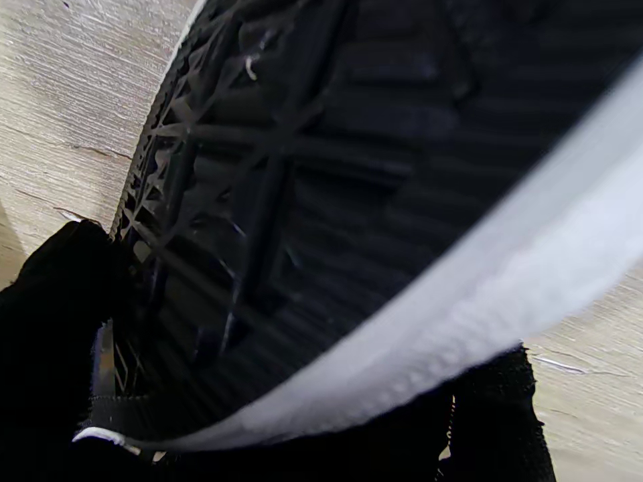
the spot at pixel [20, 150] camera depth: 11.7 cm
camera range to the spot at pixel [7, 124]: 10.9 cm
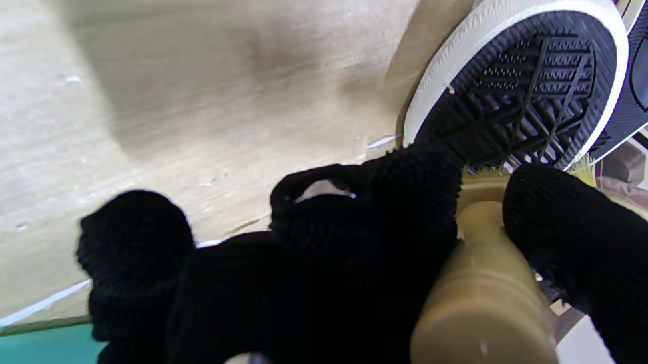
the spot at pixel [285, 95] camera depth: 13.9 cm
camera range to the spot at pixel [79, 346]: 17.0 cm
